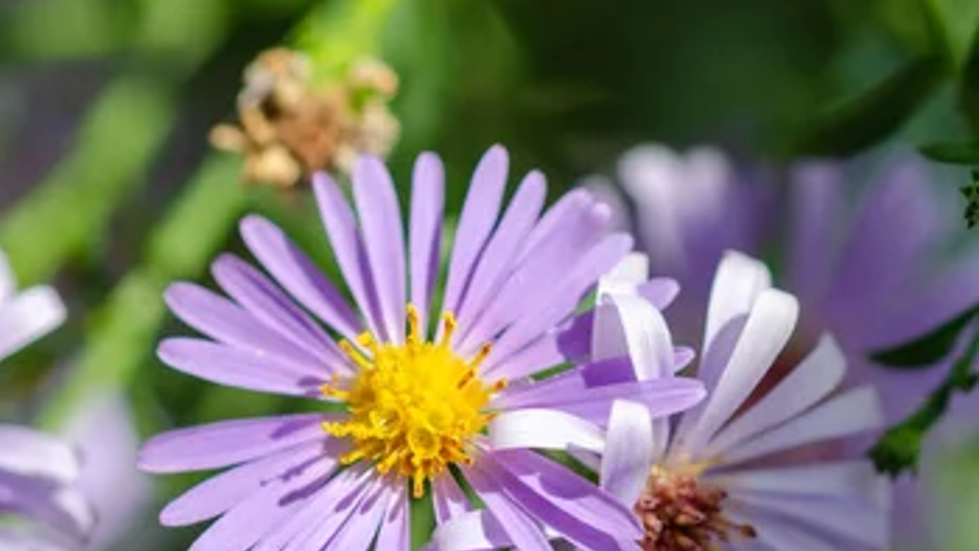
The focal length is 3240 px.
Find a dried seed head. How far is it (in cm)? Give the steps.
Position in the image: (309, 118)
Endpoints: (211, 138), (395, 93)
Size in pixels = √((395 - 211)² + (138 - 93)²) = 189 px
Actual size ≈ 1.0 cm
Depth = focal length × actual size / size in pixels = 3240 × 1.0 / 189 = 17.1 cm
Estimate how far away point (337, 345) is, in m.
0.161
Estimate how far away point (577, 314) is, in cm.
15.4
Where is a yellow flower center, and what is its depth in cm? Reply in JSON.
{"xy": [412, 404], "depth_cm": 15.6}
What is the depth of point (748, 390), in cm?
15.3
